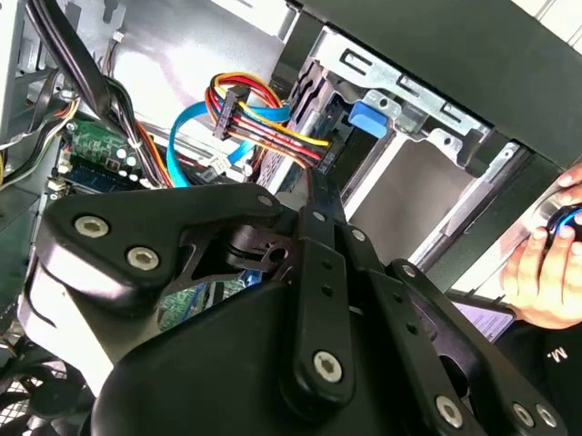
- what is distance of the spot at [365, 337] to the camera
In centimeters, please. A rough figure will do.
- That's 9 centimeters.
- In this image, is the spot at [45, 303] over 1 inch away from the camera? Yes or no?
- yes
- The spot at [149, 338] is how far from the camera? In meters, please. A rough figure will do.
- 0.07 meters.
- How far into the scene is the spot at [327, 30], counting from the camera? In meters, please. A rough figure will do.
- I'd estimate 0.13 meters.
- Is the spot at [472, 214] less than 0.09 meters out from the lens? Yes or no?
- no
